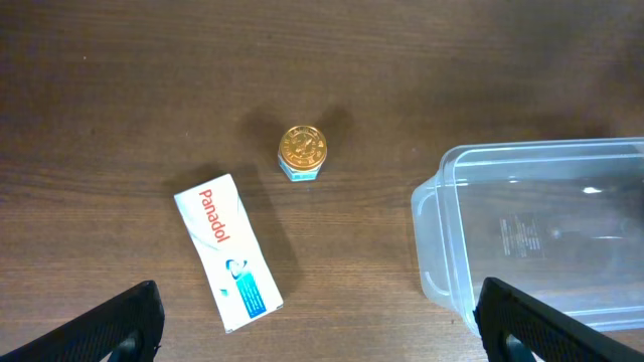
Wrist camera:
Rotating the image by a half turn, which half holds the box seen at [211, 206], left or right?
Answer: Right
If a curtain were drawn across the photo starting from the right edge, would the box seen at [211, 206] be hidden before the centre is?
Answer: No
